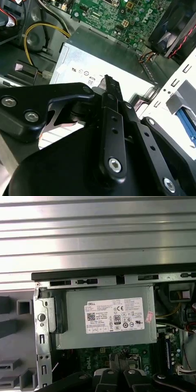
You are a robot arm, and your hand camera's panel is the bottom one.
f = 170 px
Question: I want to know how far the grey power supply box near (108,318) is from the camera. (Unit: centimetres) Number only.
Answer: 22.2

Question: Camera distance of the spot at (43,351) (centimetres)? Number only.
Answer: 21.1

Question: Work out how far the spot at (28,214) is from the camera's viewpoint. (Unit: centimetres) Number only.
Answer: 39.3

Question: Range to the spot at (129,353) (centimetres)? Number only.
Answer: 35.8

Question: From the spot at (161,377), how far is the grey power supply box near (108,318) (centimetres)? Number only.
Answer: 12.5

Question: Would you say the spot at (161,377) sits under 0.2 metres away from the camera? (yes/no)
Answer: yes

